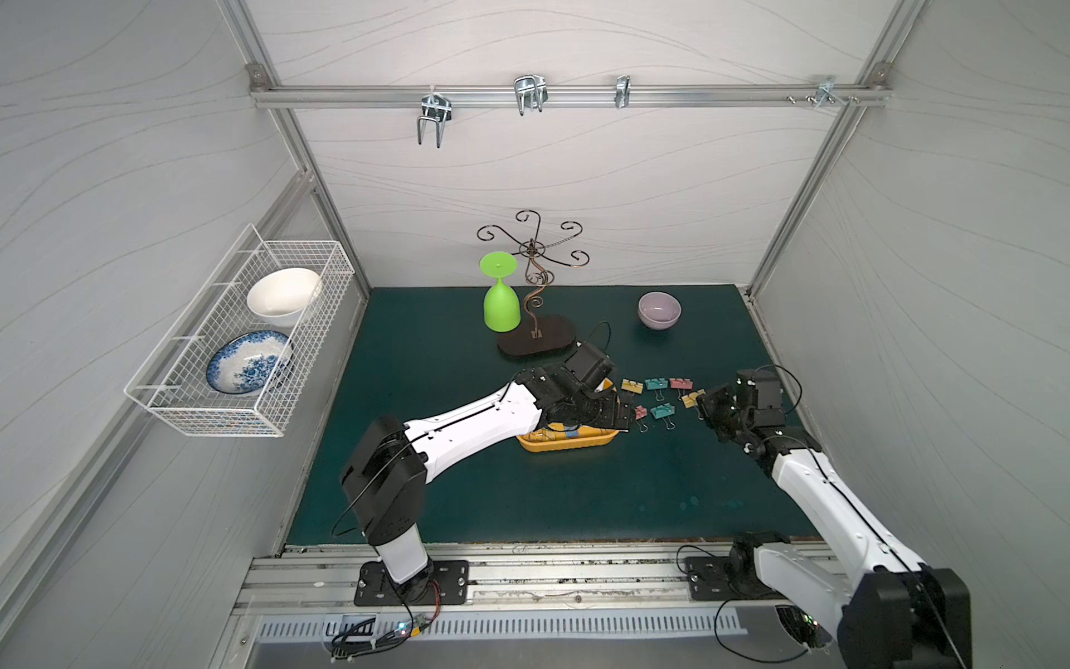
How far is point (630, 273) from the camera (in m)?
1.23
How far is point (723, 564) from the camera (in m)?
0.77
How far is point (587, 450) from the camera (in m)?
0.92
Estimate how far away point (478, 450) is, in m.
0.51
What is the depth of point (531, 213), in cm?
94.5
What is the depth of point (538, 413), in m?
0.56
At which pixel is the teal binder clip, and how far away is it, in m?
(658, 384), 0.999 m
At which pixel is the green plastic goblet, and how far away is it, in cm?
(502, 310), 88.5 cm
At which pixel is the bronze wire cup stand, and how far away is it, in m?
(537, 334), 1.109 m
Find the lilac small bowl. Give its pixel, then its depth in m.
(658, 310), 1.166 m
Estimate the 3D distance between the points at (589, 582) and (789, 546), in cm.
35.2
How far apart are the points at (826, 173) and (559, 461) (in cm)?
91.9
